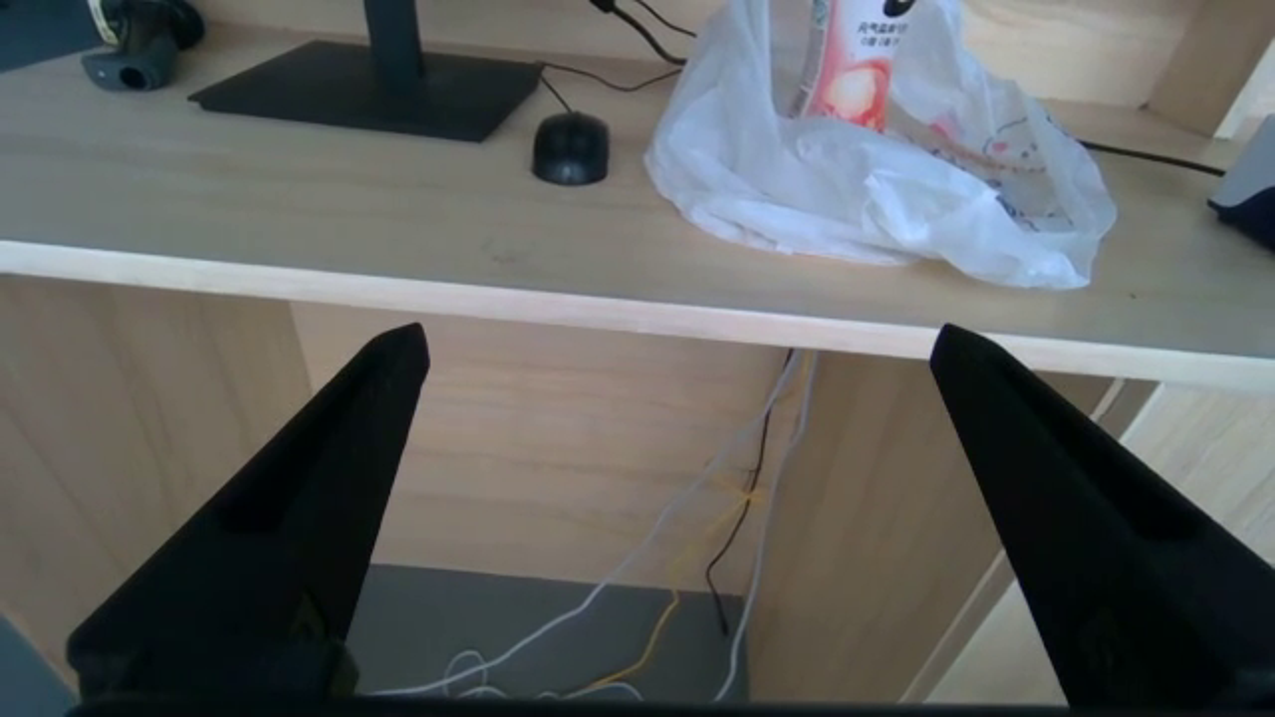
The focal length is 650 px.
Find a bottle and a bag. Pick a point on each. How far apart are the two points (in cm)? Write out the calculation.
Bottle: at (851, 42), depth ≈ 39.6 cm
Bag: at (971, 190), depth ≈ 29.7 cm
Offset across the image ≈ 12.0 cm
Depth offset = 39.6 - 29.7 = 9.9 cm
Total distance = √(offset across the image² + depth offset²) = √(12.0² + 9.9²) = 15.6 cm
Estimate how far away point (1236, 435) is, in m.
0.35
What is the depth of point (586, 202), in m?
0.40
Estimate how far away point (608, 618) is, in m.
1.15
